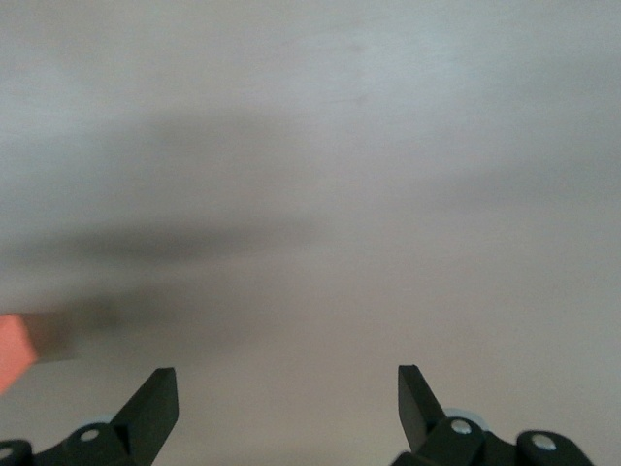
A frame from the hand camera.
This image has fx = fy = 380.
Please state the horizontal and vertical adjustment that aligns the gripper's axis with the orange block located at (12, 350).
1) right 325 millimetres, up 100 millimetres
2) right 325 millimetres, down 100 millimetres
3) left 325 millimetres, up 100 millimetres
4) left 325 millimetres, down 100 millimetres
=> 4
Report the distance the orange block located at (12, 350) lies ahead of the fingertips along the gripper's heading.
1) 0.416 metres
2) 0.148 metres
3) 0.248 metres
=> 3
